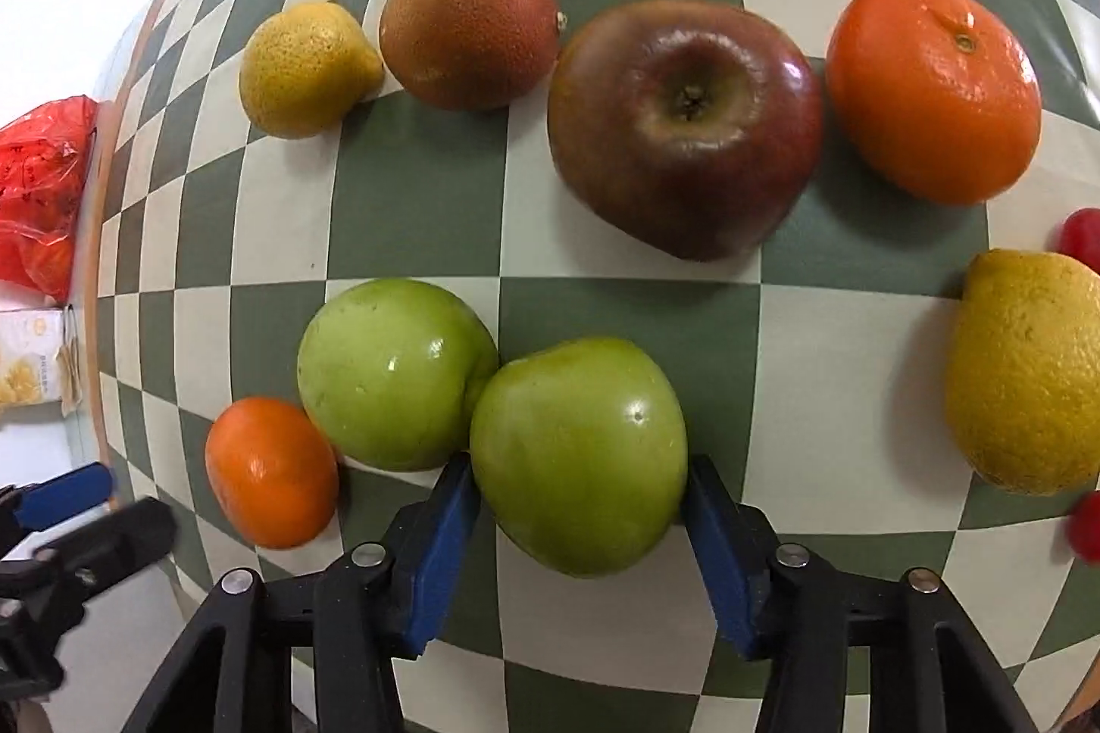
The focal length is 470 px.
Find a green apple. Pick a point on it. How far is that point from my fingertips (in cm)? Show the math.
Where the fingertips would meet: at (582, 472), depth: about 12.9 cm
Green apple: at (579, 433), depth: about 9.4 cm
Forward = object depth - fingertip depth = 9.4 - 12.9 = -3.5 cm
Right of the fingertips: about -0.1 cm
Down from the fingertips: about -1.8 cm
Distance = sqrt(forward^2 + right^2 + down^2) = sqrt((-3.5)^2 + (-0.1)^2 + (-1.8)^2) = 3.9 cm
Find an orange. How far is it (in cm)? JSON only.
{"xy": [272, 471], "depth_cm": 13.0}
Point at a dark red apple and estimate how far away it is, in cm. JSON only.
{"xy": [685, 112], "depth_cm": 7.4}
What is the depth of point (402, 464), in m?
0.115
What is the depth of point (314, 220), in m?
0.164
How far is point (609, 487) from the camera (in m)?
0.094
